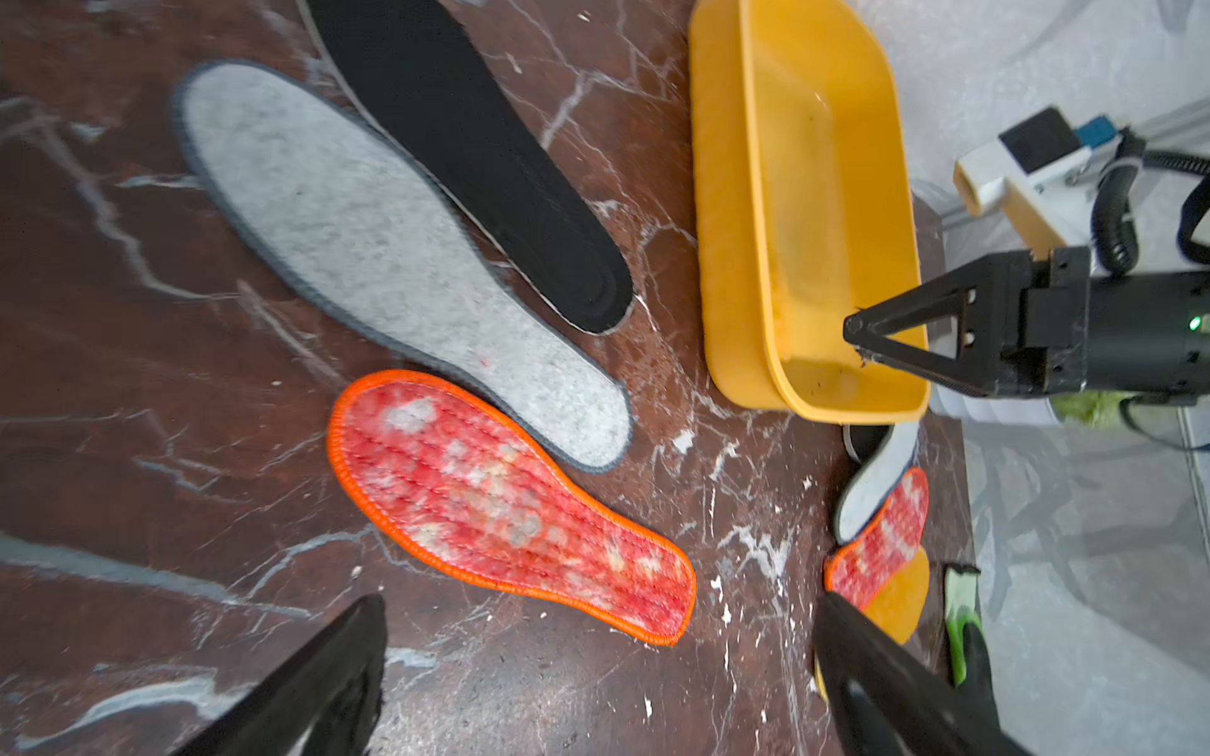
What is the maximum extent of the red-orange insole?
229 mm
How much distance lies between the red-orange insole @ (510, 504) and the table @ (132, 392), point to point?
153 mm
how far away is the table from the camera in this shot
155 mm
